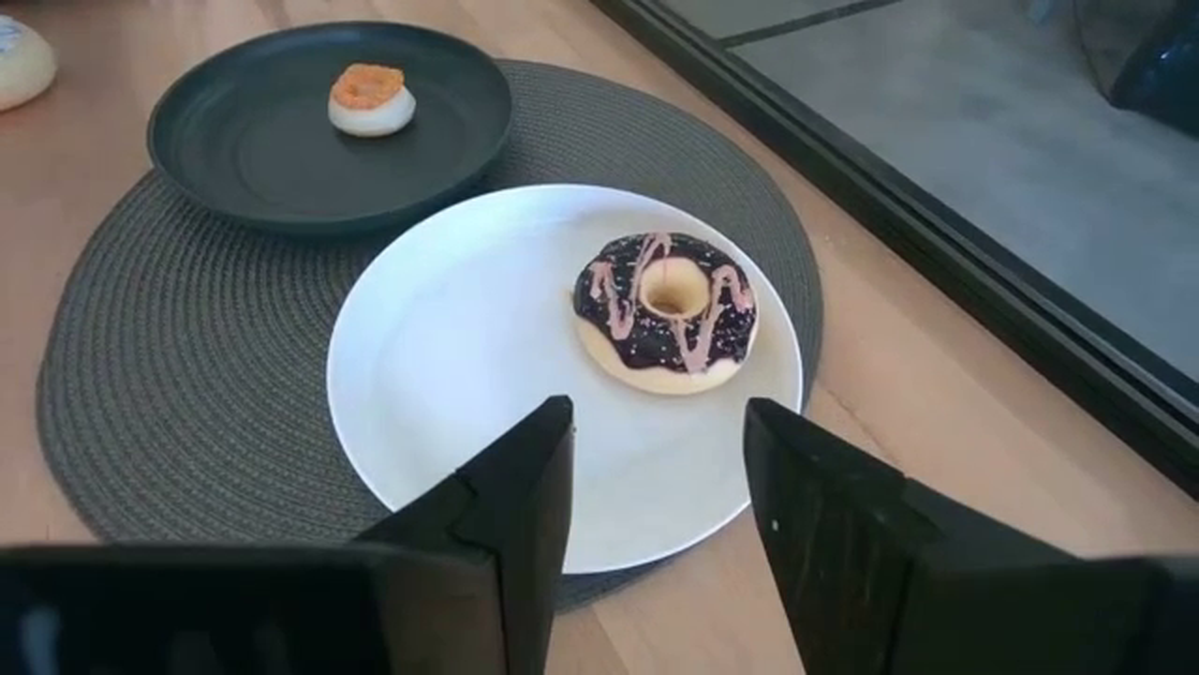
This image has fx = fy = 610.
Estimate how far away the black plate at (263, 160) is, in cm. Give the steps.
Real size ≈ 18.4 cm
Edge pixels: (146, 138), (509, 120)
Size in pixels = √((509 − 146)² + (138 − 120)²) = 363 px
Depth = focal length × real size ÷ size in pixels = 610 × 18.4 ÷ 363 = 30.9 cm
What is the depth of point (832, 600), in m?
0.075
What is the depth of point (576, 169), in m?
0.351
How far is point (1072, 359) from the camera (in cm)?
27.4
